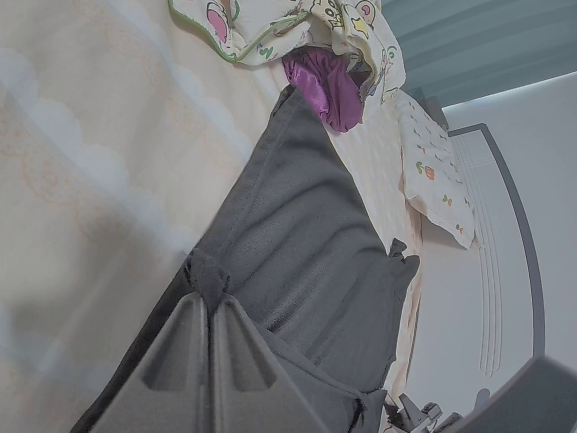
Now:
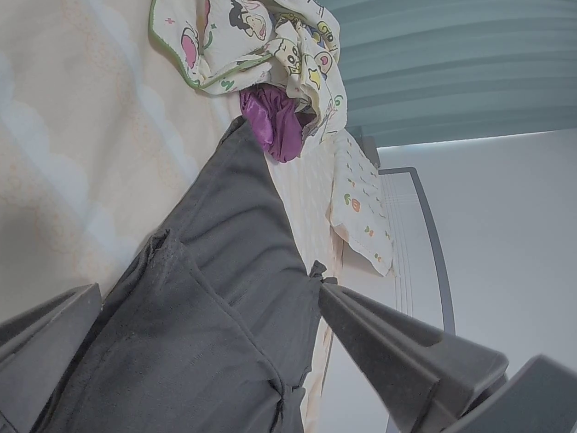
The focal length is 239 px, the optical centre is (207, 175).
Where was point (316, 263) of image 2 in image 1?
[395, 242]
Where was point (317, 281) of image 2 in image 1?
[397, 262]
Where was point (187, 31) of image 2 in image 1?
[211, 6]
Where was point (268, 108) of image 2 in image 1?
[317, 73]
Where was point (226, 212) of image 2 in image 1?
[290, 190]
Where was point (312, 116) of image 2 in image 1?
[367, 72]
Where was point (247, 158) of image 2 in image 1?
[304, 129]
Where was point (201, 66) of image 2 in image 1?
[234, 39]
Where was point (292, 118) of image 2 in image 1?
[346, 78]
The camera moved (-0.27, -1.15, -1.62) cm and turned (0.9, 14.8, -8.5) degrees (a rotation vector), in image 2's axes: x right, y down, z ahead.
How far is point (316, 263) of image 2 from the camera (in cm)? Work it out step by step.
Same point in image 1: (395, 242)
Lens distortion: too large to triangulate
Depth ≈ 51.4 cm
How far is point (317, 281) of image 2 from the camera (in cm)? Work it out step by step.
Same point in image 1: (397, 262)
Lens distortion: too large to triangulate
Depth ≈ 48.0 cm
